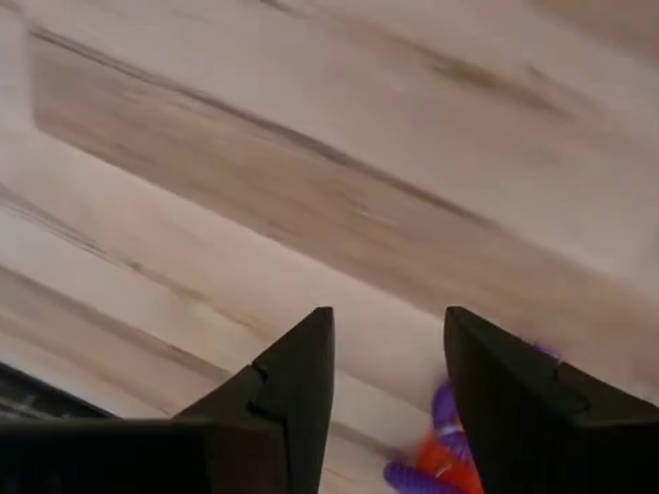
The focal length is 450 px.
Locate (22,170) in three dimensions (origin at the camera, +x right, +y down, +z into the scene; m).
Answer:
(-0.127, -0.032, 0.190)

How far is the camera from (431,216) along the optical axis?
0.143 m

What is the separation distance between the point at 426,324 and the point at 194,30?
12.6 centimetres

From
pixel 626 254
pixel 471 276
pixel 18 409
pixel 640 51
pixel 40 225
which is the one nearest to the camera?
pixel 640 51

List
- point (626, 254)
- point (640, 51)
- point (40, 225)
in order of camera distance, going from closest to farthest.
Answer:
point (640, 51)
point (626, 254)
point (40, 225)

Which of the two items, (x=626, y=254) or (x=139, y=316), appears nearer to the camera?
(x=626, y=254)

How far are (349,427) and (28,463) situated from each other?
20.1 centimetres

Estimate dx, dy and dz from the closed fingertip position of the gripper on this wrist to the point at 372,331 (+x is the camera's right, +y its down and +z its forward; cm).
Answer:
(0.2, 1.5, 7.1)

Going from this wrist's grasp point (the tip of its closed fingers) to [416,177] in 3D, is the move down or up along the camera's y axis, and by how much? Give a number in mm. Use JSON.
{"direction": "up", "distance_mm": 40}

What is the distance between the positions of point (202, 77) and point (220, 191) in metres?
0.040

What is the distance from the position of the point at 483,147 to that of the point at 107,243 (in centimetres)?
16.1

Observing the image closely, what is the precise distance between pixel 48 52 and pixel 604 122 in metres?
0.174

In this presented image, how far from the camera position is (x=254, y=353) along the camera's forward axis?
0.211 meters

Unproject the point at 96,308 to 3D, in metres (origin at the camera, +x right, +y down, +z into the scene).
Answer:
(-0.117, 0.031, 0.230)

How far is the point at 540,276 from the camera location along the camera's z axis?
0.142 m

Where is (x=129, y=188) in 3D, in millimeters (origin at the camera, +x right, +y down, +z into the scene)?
(-78, -23, 177)

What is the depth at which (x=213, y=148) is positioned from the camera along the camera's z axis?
0.155 metres

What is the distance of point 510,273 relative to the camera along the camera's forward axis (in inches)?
5.72

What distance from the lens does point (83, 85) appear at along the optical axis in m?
0.157

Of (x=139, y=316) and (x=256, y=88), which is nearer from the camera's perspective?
(x=256, y=88)

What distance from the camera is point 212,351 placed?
0.221 m

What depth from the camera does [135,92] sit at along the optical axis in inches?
5.98

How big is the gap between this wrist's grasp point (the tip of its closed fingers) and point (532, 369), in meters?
0.041

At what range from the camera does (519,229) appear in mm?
136

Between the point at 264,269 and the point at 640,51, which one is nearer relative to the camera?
the point at 640,51

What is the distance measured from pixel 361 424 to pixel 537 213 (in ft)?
0.450

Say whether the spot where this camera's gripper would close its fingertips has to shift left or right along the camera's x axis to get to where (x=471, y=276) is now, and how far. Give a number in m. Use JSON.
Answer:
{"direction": "right", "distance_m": 0.033}
